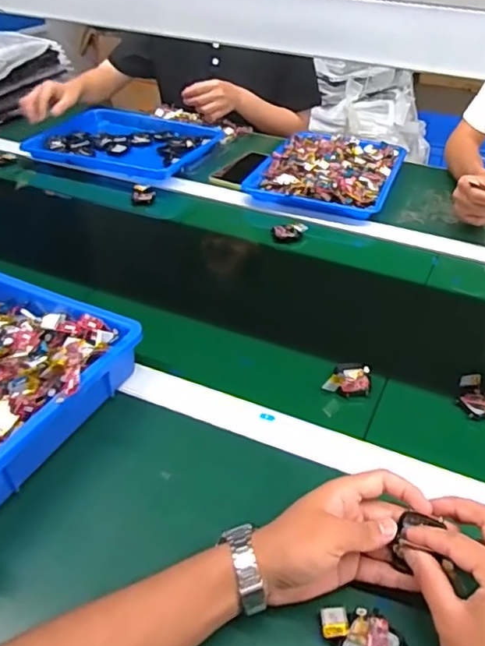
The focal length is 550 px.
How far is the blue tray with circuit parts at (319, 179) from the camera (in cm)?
105.1
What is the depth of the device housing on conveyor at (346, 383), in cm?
62.3
